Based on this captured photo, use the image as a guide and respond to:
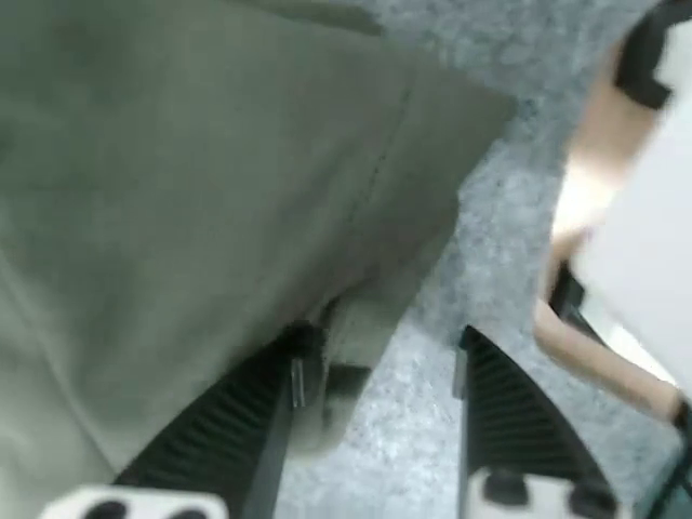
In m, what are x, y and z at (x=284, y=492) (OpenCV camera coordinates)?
(-0.019, 0.074, 0.156)

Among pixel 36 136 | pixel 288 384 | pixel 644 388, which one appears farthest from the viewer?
pixel 644 388

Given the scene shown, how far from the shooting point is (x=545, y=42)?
3.74 inches

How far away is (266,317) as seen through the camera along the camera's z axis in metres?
0.113

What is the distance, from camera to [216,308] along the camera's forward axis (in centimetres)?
11.1

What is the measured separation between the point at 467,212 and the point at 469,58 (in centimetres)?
3.2

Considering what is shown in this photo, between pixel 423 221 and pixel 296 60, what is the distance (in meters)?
0.042

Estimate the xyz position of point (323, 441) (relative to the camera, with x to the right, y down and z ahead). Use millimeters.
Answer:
(-6, 52, 140)

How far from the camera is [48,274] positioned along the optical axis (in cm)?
10.4

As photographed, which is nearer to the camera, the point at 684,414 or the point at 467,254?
the point at 467,254

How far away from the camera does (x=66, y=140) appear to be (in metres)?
0.093

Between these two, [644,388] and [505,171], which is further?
[644,388]

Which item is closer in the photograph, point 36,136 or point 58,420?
point 36,136

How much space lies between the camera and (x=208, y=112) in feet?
0.304

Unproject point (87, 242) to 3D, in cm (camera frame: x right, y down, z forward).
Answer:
(-5.3, -0.4, 10.2)

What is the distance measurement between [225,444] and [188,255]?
4.0 cm

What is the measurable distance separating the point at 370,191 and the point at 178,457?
6.2 cm

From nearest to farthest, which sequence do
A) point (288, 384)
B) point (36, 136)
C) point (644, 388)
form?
point (36, 136) → point (288, 384) → point (644, 388)

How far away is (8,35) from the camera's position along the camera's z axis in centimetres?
8.4

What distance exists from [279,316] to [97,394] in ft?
0.160

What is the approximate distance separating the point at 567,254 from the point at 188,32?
0.097 m

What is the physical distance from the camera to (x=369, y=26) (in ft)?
0.298

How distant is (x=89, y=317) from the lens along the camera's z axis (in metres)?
0.109
